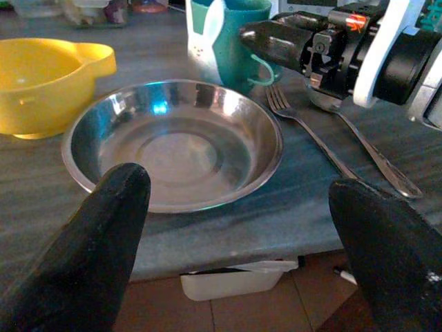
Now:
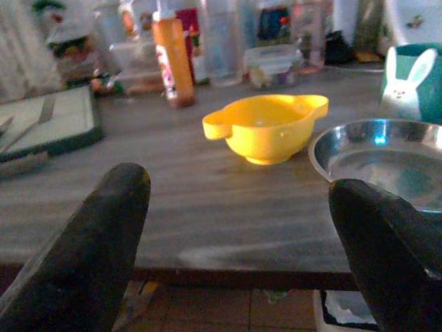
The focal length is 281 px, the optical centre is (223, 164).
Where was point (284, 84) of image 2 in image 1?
[112, 22]
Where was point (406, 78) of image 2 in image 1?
[202, 32]
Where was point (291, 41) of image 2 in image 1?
out of view
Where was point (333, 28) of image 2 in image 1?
out of view
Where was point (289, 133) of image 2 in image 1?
[35, 99]
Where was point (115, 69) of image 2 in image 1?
out of view
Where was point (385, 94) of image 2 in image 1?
[189, 50]
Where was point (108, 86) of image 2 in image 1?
out of view
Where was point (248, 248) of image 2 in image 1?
out of view
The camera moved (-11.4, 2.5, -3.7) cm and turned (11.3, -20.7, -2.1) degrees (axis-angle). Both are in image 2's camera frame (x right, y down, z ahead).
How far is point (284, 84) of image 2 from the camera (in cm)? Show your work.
Same point in image 1: (112, 22)
Lens distortion: small
Without the rotation = (112, 22) rotated by (-11.3, 20.7, 2.1) degrees = (226, 91)
Shift in x = 226 − 284 = -58 px
Pixels from centre = 226 − 223 = 3 px
Depth = (focal length × move right − pixels from centre × move ahead) ÷ shift = (281 × (-11.4) − 3 × (-3.7)) ÷ (-58) = (-3203.4 − (-11.1)) ÷ (-58) = -3192.3 ÷ (-58) = 55.0 cm
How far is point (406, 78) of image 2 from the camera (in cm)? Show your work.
Same point in image 1: (202, 32)
Lens distortion: small
Without the rotation = (202, 32) rotated by (-11.3, 20.7, 2.1) degrees = (308, 92)
Shift in x = 308 − 406 = -98 px
Pixels from centre = 308 − 223 = 85 px
Depth = (focal length × move right − pixels from centre × move ahead) ÷ shift = (281 × (-11.4) − 85 × (-3.7)) ÷ (-98) = (-3203.4 − (-314.5)) ÷ (-98) = -2888.9 ÷ (-98) = 29.5 cm
